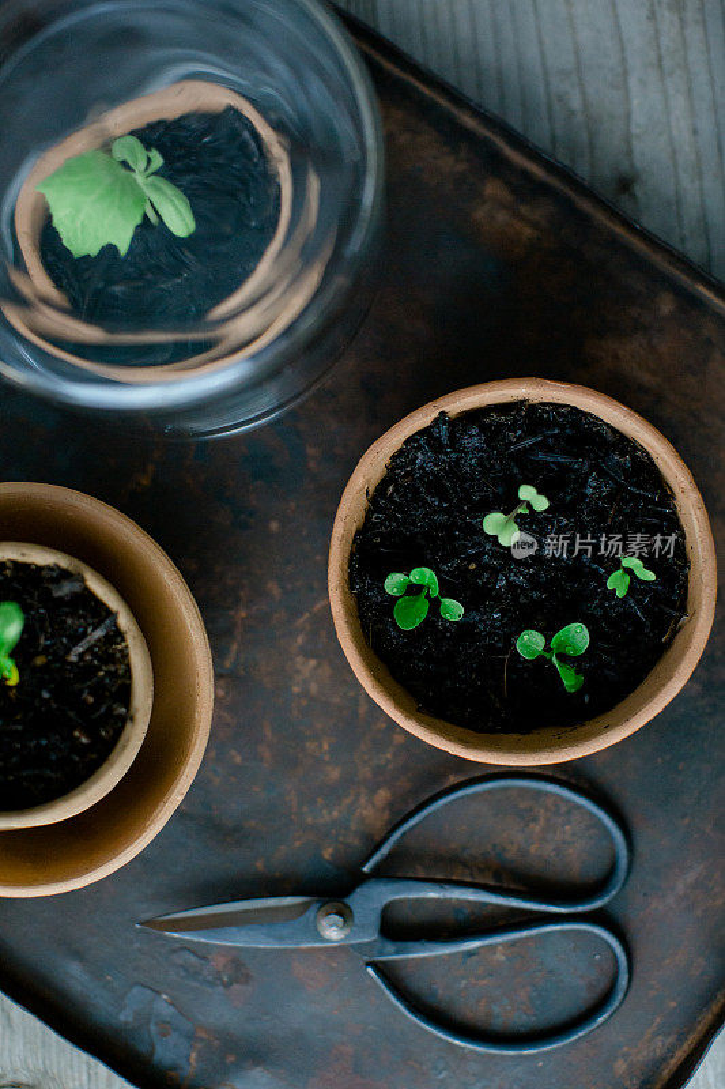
**Grasp planning: width of the pair of scissors at pixel column 391, row 889? Give it in mm.**
The pair of scissors at pixel column 391, row 889 is approximately 83 mm in width.

**The pair of scissors at pixel column 391, row 889 or the scissors blade at pixel column 246, row 923: which one's larger?**
In reality, between the pair of scissors at pixel column 391, row 889 and the scissors blade at pixel column 246, row 923, the bigger object is the pair of scissors.

**Would a 70 mm slot accommodate the scissors handle at pixel column 512, row 895 widthwise? Write 1 for yes and 0 for no.**
1

**Which one is less deep in the scene, the tiny sprout at pixel column 113, row 198 or the scissors handle at pixel column 512, row 895?**
Out of the tiny sprout at pixel column 113, row 198 and the scissors handle at pixel column 512, row 895, closest to the camera is the tiny sprout.

**In this picture, how far from the camera is the pair of scissors at pixel column 391, row 889? Give it in mm.**
The photo places the pair of scissors at pixel column 391, row 889 at a depth of 526 mm.

**Ignore everything else; how wide is the terracotta pot at pixel column 550, row 735? Give it in mm.**
The width across the terracotta pot at pixel column 550, row 735 works out to 131 mm.

**Is the width of the tiny sprout at pixel column 113, row 198 above 60 mm? Write 1 for yes and 0 for no.**
0

